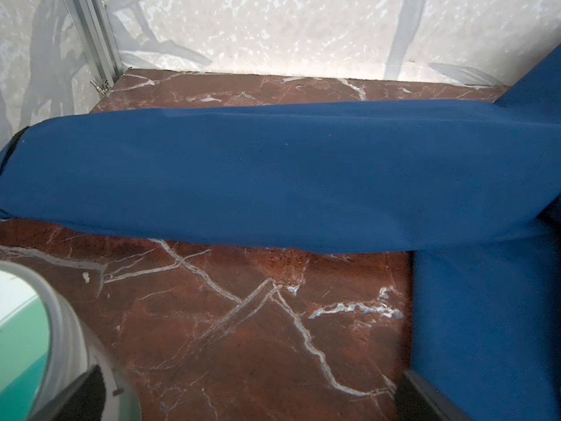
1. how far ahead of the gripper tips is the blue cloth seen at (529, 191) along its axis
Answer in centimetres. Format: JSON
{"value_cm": 10.5}
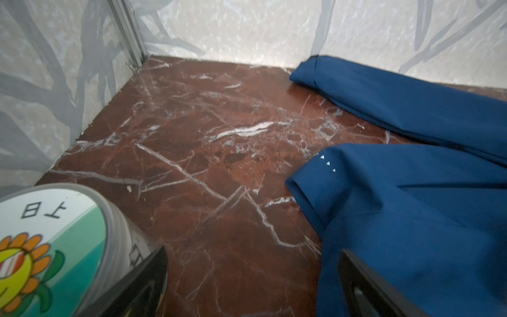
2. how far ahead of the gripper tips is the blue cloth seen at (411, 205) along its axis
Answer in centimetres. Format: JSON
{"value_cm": 4.9}
